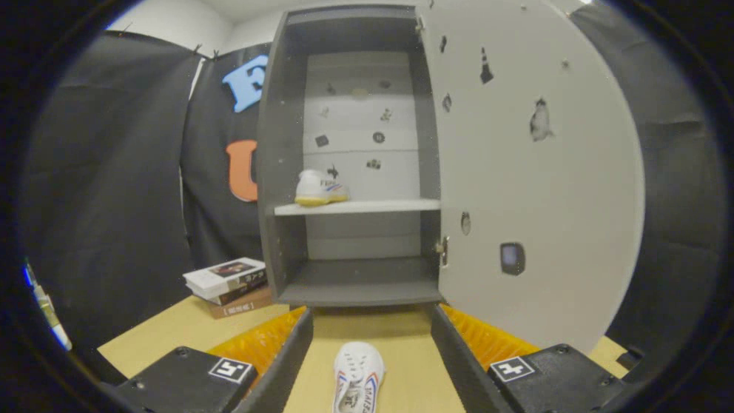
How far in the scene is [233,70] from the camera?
2.724ft

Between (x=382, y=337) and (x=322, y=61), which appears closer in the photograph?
(x=382, y=337)

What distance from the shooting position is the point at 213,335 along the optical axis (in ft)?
1.423

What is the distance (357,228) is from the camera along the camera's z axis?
77.3 centimetres

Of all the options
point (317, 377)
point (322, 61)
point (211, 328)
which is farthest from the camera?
point (322, 61)

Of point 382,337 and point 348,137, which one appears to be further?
point 348,137

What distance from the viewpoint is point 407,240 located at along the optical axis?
0.786 metres

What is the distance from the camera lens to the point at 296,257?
63.6 cm

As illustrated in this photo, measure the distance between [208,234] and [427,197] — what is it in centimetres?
90.6

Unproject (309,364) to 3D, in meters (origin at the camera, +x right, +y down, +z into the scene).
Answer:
(-0.121, 0.377, 0.380)

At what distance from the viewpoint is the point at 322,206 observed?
0.477m

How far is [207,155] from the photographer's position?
838mm

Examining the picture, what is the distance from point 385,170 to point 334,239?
0.306m

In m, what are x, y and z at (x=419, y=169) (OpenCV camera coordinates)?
(0.174, -0.140, 0.767)

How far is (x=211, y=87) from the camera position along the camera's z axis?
81.8cm

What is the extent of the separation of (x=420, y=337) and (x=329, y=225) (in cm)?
47.8

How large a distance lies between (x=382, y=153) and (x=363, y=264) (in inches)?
16.15

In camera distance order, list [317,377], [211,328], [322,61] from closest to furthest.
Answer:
1. [317,377]
2. [211,328]
3. [322,61]

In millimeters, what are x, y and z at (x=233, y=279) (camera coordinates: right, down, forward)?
(-395, 241, 591)

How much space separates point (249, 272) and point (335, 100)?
27.91 inches

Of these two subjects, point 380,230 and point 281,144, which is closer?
point 281,144

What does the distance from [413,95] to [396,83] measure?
79 millimetres

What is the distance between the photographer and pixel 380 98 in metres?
0.751
